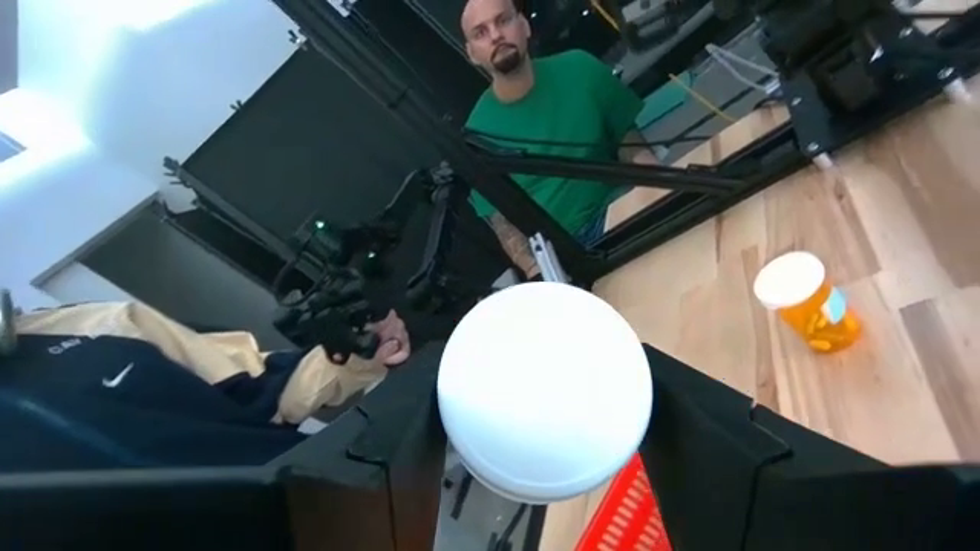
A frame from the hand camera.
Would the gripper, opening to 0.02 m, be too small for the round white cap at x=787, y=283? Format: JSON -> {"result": true}
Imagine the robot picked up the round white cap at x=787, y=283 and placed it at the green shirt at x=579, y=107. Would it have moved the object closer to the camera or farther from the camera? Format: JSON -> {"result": "farther"}
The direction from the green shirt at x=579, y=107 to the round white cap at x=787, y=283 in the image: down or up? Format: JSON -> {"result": "down"}
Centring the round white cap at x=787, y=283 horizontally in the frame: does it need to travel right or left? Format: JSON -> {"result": "left"}
